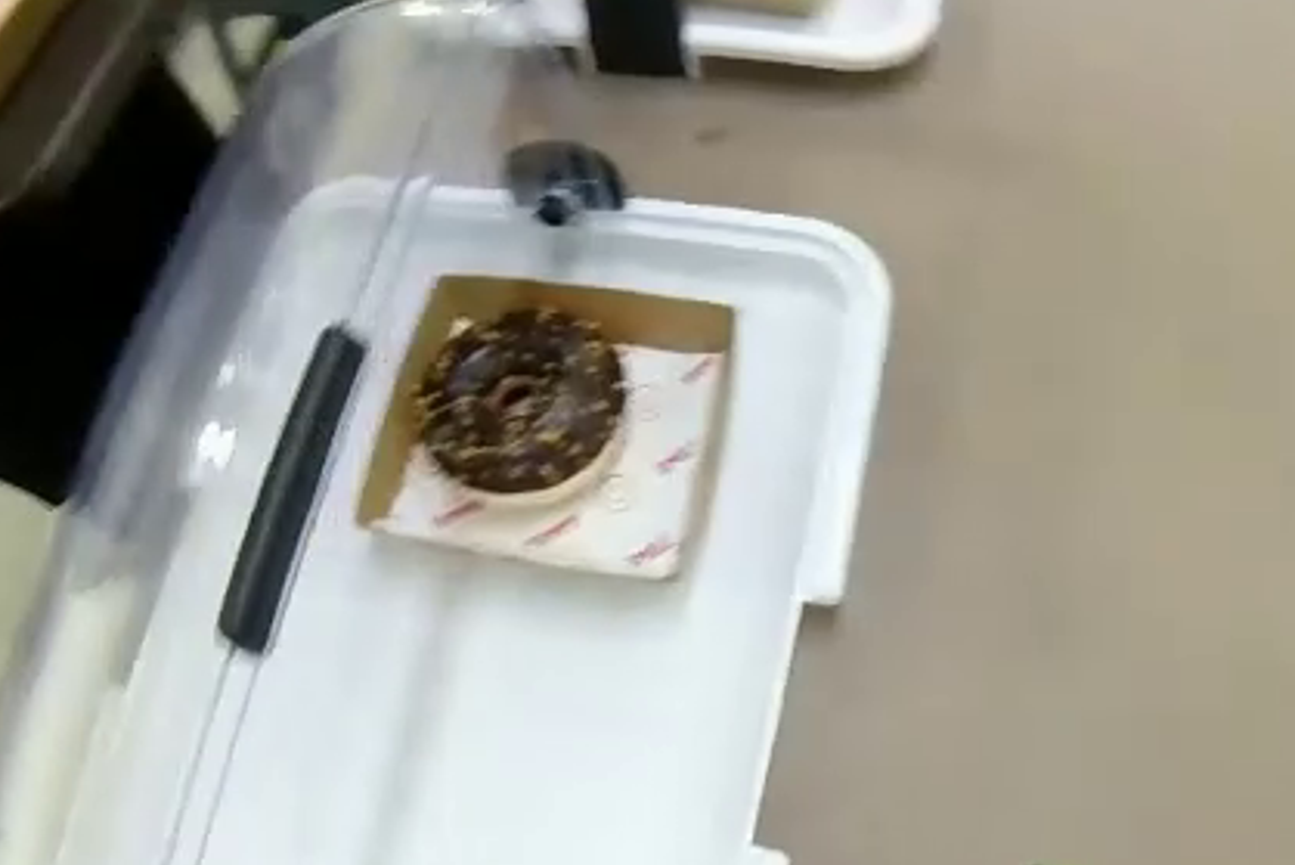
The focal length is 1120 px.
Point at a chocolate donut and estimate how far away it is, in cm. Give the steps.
Position in the image: (522, 398)
Opposite edges: (419, 403), (624, 403)
Size in pixels = 624 - 419 = 205 px
True size ~ 8.8 cm
Depth = focal length * true size / size in pixels = 1120 * 8.8 / 205 = 48.1 cm
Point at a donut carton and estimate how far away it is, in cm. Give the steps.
Position in the image: (627, 522)
Opposite edges: (391, 398), (719, 448)
Size in pixels = sqrt((719 - 391)**2 + (448 - 398)**2) = 332 px
True size ~ 14.6 cm
Depth = focal length * true size / size in pixels = 1120 * 14.6 / 332 = 49.3 cm
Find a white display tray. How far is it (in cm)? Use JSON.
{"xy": [509, 748], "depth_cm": 44.3}
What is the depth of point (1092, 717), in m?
0.432
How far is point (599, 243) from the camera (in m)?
0.501
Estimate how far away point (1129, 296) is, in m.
0.495
